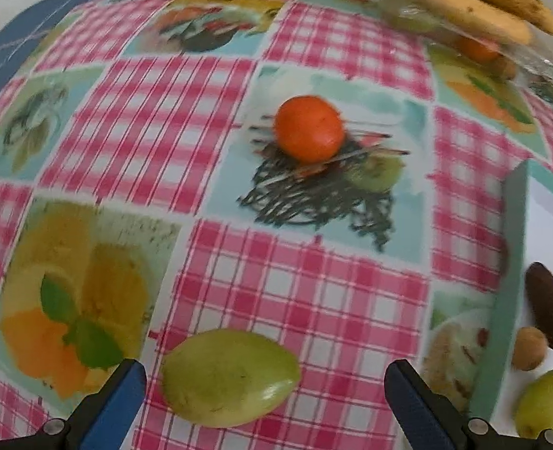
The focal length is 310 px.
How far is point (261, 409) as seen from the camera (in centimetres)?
9.2

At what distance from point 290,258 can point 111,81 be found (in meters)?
0.191

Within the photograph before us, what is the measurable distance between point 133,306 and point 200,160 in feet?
0.278

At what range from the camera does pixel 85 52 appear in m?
0.212

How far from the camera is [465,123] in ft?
0.583

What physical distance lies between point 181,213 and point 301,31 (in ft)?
0.576

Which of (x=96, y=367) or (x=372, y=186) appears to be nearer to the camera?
(x=96, y=367)

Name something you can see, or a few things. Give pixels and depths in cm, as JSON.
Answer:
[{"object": "green fruit", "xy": [229, 378], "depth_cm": 9.2}, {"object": "tray", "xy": [508, 284], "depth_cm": 12.2}, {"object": "orange", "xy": [309, 128], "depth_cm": 14.2}, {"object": "tablecloth", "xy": [289, 284], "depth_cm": 13.8}]

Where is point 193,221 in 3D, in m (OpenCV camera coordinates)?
(-0.041, -0.002, 0.149)

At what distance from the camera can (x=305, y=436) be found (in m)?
0.110

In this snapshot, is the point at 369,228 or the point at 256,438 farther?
the point at 369,228

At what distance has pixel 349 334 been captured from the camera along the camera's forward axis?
129 millimetres

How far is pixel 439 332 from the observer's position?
130mm

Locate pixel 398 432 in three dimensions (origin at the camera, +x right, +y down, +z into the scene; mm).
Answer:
(60, 94, 111)

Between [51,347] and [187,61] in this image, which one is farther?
[187,61]

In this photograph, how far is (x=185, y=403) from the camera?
0.088 meters

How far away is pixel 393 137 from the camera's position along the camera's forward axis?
0.172 meters

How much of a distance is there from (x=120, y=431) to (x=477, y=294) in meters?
0.176
